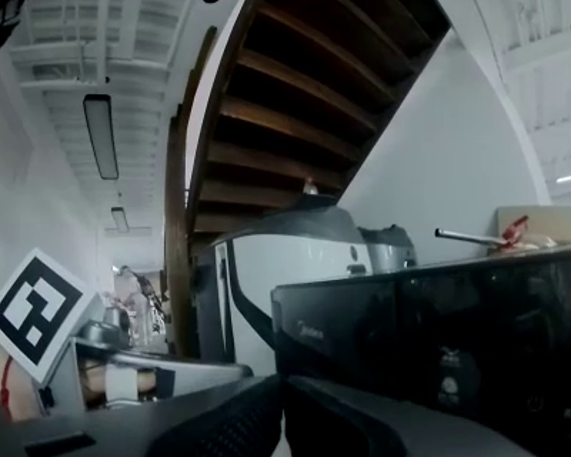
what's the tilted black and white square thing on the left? a printed fiducial marker
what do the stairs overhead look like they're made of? the stairs look like they're made of dark brown wood.
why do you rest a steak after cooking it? so it keeps more of its juices
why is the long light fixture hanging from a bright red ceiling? the ceiling it hangs from is actually white or pale grey, not red.
Along the viewing direction, how far away is the spot at pixel <471, 333>? In metres, please. Format: JSON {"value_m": 0.09}
